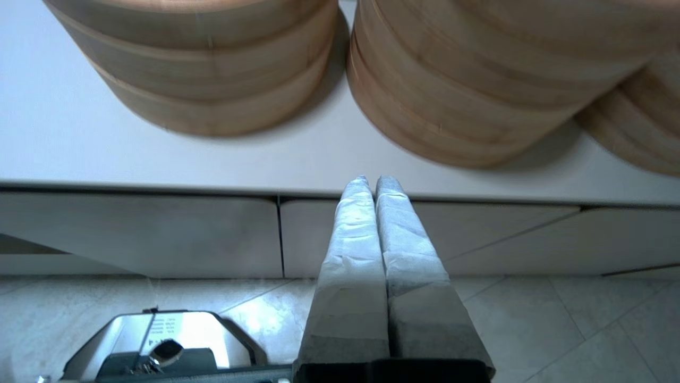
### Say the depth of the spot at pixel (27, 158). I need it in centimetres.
33.2 cm.

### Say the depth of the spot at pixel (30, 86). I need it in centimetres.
35.1 cm.

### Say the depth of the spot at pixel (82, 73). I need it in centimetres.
36.9 cm.

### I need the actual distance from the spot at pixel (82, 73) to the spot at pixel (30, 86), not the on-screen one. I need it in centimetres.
4.8 cm.

